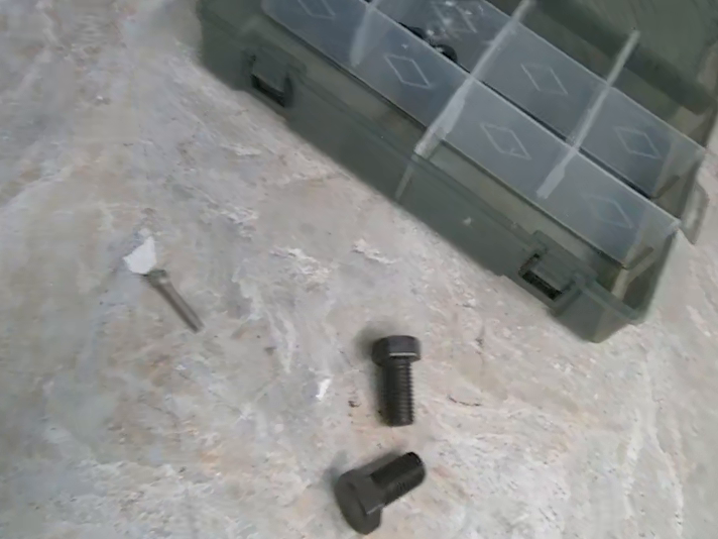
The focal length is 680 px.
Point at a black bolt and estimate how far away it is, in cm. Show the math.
Pixel: (379, 483)
Edges: (344, 516), (406, 452)
Apparent span = √((406 − 344)² + (516 − 452)²) = 89 px
Actual span ≈ 4.0 cm
Distance = focal length × actual span / apparent span = 680 × 4.0 / 89 = 30.6 cm
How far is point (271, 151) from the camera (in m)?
0.41
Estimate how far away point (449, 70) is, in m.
0.41
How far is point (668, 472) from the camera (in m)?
0.38
